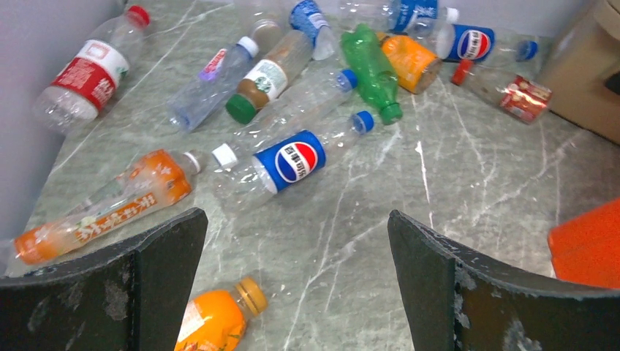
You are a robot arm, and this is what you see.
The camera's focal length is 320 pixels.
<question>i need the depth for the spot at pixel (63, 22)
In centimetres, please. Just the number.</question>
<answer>45.0</answer>
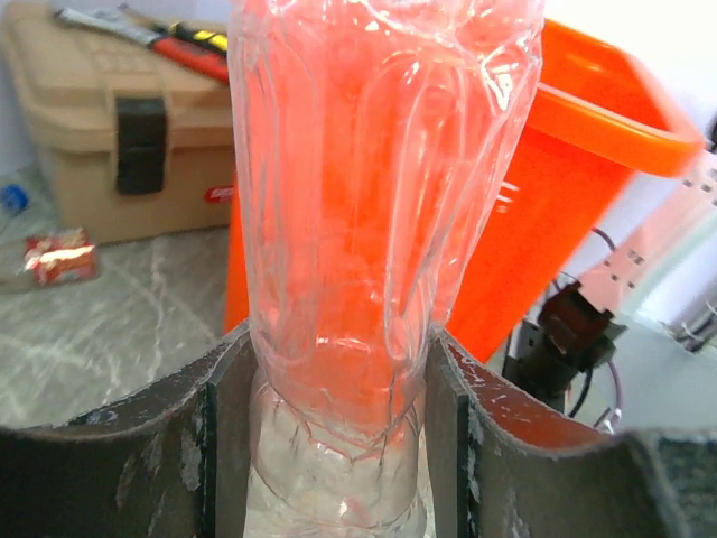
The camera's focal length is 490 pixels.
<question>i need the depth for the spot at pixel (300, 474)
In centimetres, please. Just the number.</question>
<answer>13.6</answer>
